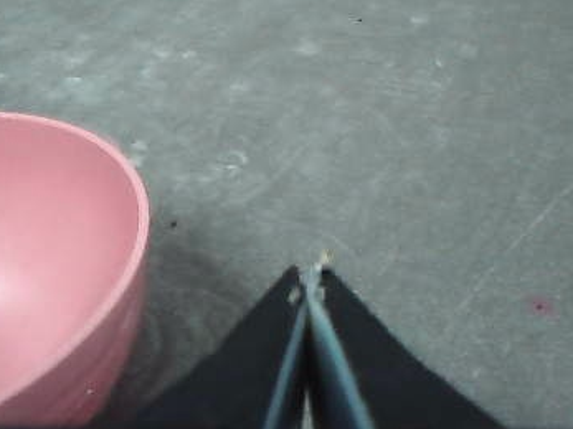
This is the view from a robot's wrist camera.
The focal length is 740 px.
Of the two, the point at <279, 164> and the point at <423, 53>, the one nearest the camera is the point at <279, 164>.
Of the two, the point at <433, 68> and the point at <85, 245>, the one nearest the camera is the point at <85, 245>.
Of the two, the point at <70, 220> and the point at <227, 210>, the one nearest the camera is the point at <70, 220>.
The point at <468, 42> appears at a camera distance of 0.47 metres.
